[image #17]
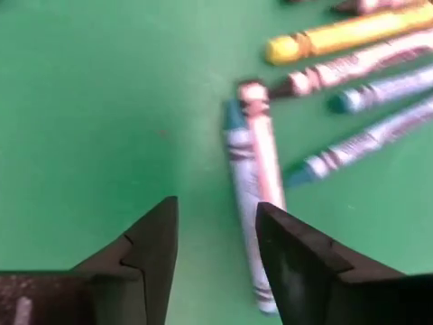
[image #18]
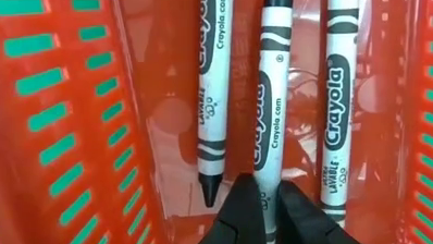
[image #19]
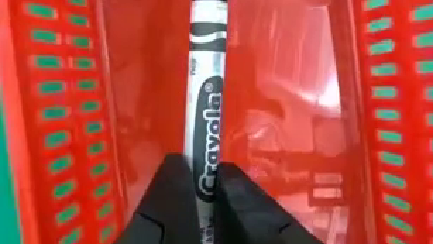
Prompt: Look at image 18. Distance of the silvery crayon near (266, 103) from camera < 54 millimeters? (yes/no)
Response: No.

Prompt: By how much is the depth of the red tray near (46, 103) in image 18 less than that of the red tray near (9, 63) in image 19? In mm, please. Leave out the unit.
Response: 33

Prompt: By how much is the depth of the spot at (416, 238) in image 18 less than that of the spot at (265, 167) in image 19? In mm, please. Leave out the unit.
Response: 50

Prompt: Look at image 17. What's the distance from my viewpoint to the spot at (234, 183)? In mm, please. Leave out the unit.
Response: 116

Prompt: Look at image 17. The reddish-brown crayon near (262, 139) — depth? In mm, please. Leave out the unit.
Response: 111

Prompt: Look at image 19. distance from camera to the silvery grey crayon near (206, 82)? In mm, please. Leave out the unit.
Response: 99

